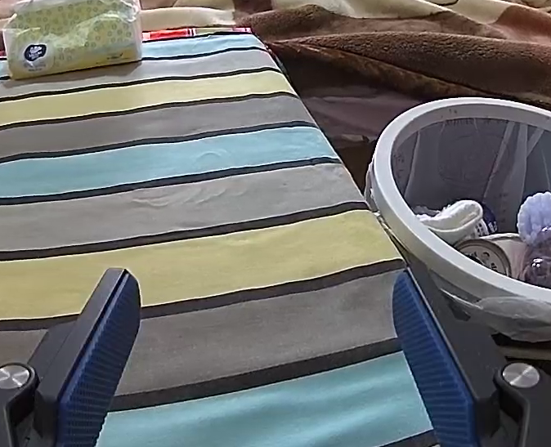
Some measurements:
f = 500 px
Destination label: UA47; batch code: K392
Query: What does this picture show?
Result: Two gripper fingers reach over a surface covered in striped cloth, with a soft pack near the far edge, a bin holding some items on the right, and a brown blanket behind.
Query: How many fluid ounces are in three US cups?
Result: Three US cups equal 24 US fluid ounces.
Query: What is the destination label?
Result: The destination label is UA47.
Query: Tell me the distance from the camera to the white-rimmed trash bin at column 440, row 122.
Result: 403 millimetres
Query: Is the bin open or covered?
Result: The bin is open at the top, with some items visible inside.
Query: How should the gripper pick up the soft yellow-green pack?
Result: Grip its sides gently without crushing it.
